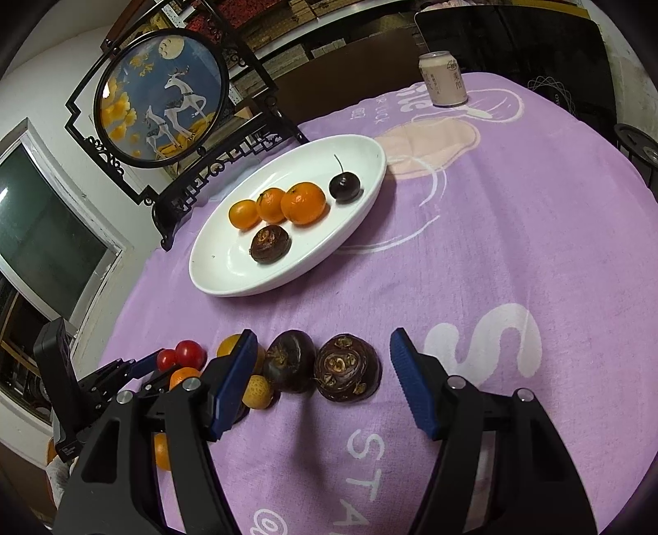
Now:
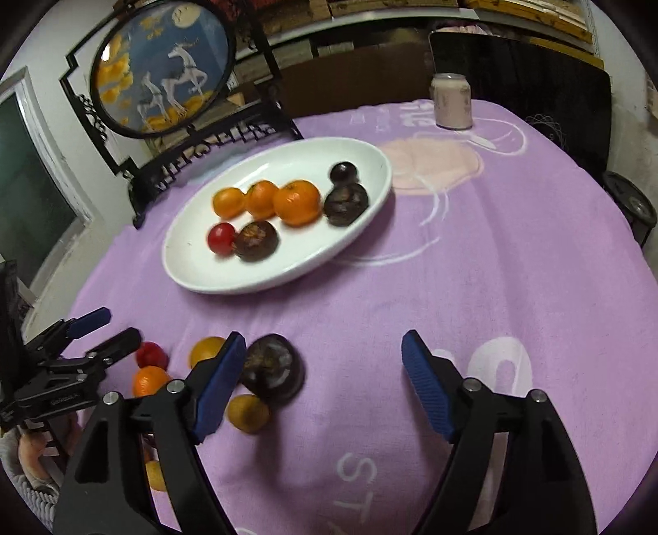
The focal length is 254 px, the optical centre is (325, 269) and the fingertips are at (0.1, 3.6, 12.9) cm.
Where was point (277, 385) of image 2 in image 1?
[293, 375]
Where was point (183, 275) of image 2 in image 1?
[208, 284]
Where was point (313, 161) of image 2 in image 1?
[314, 163]
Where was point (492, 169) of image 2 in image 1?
[488, 138]
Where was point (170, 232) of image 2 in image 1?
[194, 248]
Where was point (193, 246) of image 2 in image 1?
[216, 257]
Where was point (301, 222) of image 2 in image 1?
[308, 220]
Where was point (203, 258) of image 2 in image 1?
[225, 266]
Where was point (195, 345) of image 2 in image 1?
[220, 345]
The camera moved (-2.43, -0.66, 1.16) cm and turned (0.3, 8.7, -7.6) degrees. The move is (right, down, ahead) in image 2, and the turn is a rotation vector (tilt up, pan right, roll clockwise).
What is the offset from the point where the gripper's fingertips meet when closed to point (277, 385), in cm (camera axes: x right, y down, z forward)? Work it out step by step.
Match in image 1: (293, 375)
Lens distortion: small
With the camera's turn undone = (293, 375) rotated by (-0.3, -8.7, 7.6) degrees = (238, 372)
Parallax in x = 238 − 277 = -39 px
Pixels from centre = 238 − 325 = -87 px
Depth = (focal length × move right − pixels from centre × move ahead) ÷ parallax = (254 × (-2.43) − (-87) × 1.16) ÷ (-39) = (-617.22 − (-100.92)) ÷ (-39) = -516.3 ÷ (-39) = 13.2 cm
Right of the camera ≈ -2.8 cm
Down from the camera ≈ 6.6 cm
From the fingertips = (right, down, depth) − fingertips = (-2.8, 6.6, 13.2) − (0.1, 3.6, 12.9) = (-2.9, 3.0, 0.3) cm
Would the fingertips close on that exact spot? no
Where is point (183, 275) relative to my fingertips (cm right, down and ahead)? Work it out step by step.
Match in image 1: (208, 284)
Lens distortion: too large to triangulate
Estimated depth ≈ 20.4 cm
Right of the camera ≈ -12.9 cm
Down from the camera ≈ 0.6 cm
From the fingertips = (right, down, depth) − fingertips = (-12.9, 0.6, 20.4) − (0.1, 3.6, 12.9) = (-13.0, -3.0, 7.5) cm
Would the fingertips close on that exact spot? no
